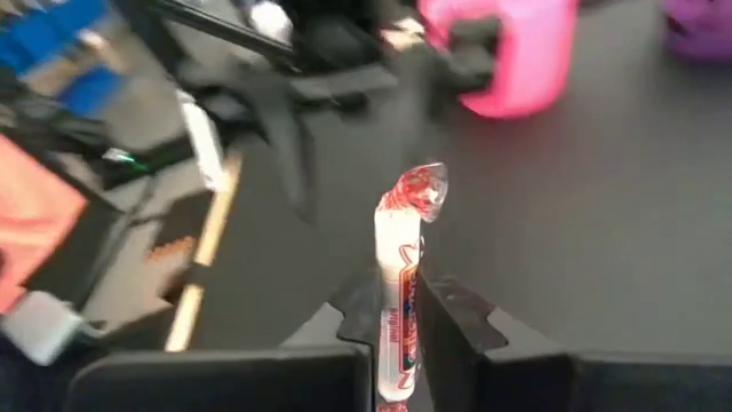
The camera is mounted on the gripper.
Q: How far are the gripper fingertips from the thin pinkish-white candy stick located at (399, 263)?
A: 11 mm
